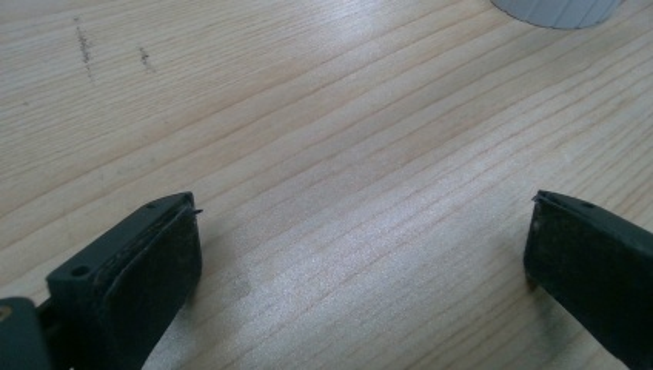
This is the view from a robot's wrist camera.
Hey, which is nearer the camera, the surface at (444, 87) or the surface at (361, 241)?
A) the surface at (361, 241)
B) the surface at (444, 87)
A
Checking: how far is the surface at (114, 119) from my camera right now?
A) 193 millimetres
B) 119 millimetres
B
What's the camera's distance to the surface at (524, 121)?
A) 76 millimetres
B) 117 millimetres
B
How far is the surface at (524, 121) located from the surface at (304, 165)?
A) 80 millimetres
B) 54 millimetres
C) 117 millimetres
A
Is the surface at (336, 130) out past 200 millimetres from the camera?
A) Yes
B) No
B
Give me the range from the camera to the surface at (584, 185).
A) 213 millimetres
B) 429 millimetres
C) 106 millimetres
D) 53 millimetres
C
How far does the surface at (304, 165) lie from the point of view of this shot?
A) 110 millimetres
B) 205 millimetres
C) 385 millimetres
A
